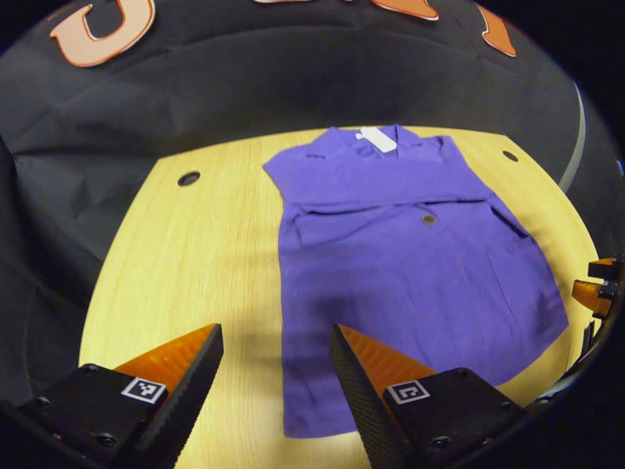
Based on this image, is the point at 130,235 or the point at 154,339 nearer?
the point at 154,339

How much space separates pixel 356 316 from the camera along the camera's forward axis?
0.837 ft

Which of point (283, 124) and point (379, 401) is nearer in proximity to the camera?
point (379, 401)

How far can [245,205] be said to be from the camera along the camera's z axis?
1.290ft

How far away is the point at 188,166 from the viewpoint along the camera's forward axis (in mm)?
492

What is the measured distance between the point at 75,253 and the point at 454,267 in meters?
0.992

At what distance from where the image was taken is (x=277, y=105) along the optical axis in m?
0.459

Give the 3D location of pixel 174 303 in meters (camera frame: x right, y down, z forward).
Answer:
(-0.186, 0.109, 0.273)

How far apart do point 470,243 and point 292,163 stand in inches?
14.20

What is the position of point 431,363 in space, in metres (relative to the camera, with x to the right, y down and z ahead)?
(0.142, 0.159, 0.205)

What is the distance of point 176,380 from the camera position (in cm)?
7.0

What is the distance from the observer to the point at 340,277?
290 mm

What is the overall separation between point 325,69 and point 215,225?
1.390 ft

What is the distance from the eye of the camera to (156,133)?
44.1 cm

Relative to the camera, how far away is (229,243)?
0.340 m

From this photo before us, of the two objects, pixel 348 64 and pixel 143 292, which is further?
pixel 348 64

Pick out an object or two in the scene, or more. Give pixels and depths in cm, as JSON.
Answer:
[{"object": "wooden table", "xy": [185, 262], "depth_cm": 31.9}, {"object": "purple garment", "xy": [394, 262], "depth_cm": 29.7}]

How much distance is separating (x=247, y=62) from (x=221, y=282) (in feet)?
1.519
